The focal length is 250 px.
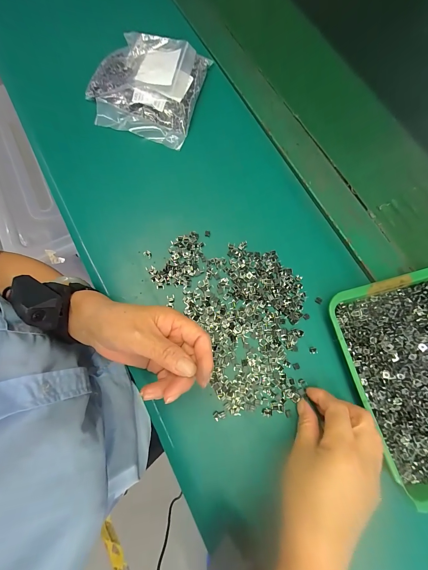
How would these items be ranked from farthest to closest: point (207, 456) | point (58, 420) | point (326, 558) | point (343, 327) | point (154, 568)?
point (154, 568), point (343, 327), point (207, 456), point (58, 420), point (326, 558)

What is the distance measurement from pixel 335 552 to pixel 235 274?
0.801 feet

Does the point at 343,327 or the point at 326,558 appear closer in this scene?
the point at 326,558

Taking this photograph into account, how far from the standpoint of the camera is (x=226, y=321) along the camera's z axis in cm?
29.0

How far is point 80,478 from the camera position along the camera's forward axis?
0.227 metres

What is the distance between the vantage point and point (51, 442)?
0.717ft

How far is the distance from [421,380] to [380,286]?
0.105 m

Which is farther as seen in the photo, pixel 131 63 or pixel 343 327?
pixel 131 63

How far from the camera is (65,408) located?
24.8 cm

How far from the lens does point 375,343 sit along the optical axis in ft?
0.903

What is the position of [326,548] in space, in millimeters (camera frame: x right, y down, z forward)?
(78, 184, 177)

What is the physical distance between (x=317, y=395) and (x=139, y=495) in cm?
93.3

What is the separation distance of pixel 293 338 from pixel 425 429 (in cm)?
15.2

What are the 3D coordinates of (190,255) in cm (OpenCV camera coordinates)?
(-2.9, -3.6, 31.0)

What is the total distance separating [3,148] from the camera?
2.479 ft

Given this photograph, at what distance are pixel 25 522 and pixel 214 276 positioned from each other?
0.255 metres

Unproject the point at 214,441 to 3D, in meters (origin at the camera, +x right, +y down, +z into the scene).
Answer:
(0.001, 0.162, 0.262)

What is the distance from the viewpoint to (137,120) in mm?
353

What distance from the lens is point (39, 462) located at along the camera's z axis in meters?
0.203

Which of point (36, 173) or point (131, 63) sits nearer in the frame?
point (131, 63)

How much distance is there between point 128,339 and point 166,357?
0.038 metres

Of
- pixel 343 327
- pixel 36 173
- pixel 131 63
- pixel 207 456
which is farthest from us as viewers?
pixel 36 173

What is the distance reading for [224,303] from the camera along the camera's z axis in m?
0.297
